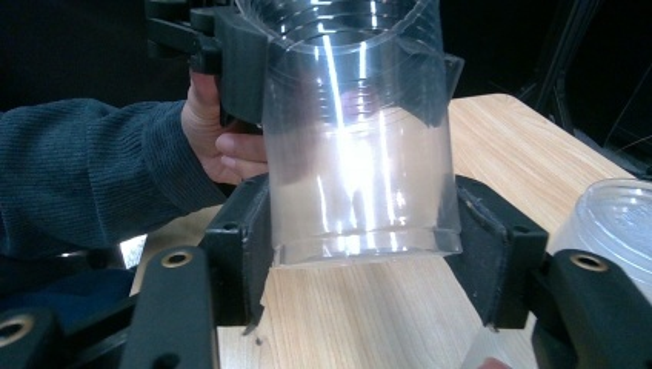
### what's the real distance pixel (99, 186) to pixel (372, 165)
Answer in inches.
approx 10.7 in

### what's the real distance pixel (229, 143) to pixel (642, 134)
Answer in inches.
approx 64.8 in

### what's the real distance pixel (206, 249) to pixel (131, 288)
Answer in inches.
approx 13.4 in

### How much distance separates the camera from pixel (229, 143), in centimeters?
21.0 cm.

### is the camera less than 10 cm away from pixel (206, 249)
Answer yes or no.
yes

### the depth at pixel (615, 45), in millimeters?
I'd say 1182 mm.

